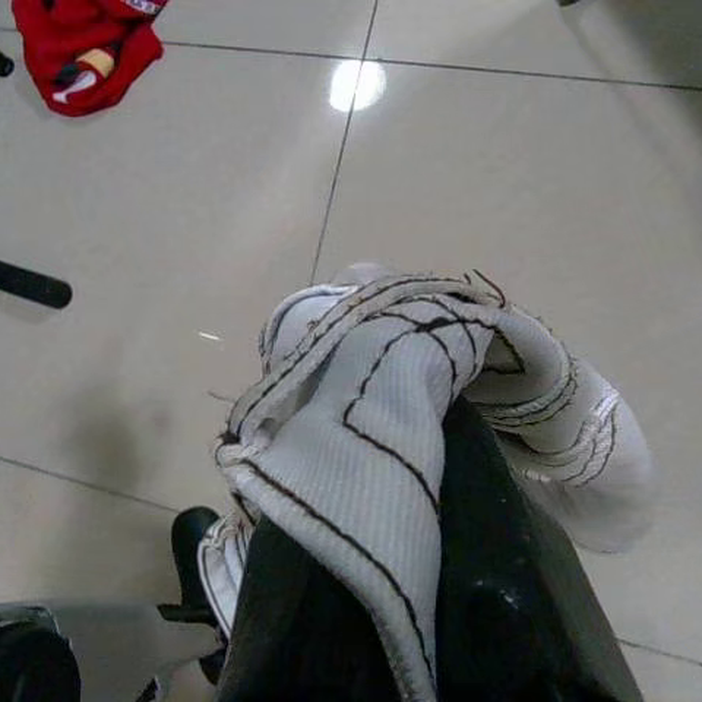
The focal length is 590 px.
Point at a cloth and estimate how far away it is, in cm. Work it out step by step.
Pixel: (87, 47)
Endpoints: (25, 58), (155, 58)
Apparent size = 155 - 25 = 130 px
Physical size ≈ 16.3 cm
Distance from the camera = focal length * physical size / apparent size = 590 * 16.3 / 130 = 74.0 cm
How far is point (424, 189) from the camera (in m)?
0.647
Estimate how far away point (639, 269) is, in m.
0.598
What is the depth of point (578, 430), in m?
0.099
